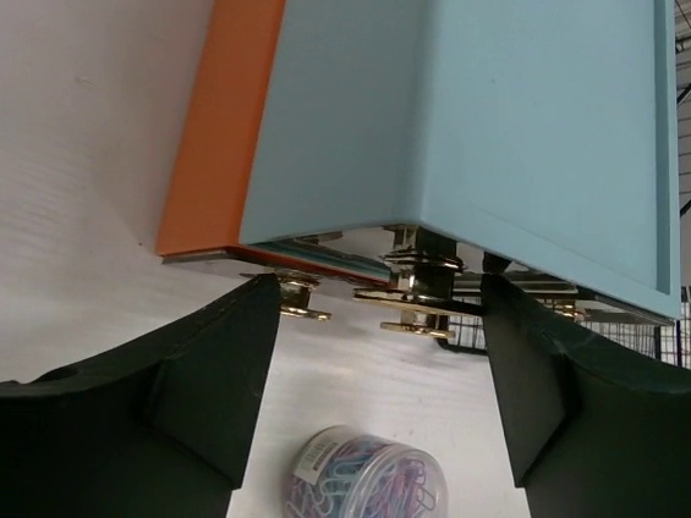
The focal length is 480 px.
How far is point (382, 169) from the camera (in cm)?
9.9
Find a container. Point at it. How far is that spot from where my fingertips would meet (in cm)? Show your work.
Where the fingertips would meet: at (375, 283), depth ≈ 14.9 cm
Container: at (349, 474), depth ≈ 20.7 cm
Ahead = object depth − fingertip depth = 20.7 − 14.9 = 5.8 cm
Right of the fingertips ≈ -1.4 cm
Down from the fingertips ≈ 9.0 cm
Straight-line distance = √(ahead² + right² + down²) = √(5.8² + (-1.4)² + 9.0²) = 10.8 cm
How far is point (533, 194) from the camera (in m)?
0.13
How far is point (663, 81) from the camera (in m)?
0.21
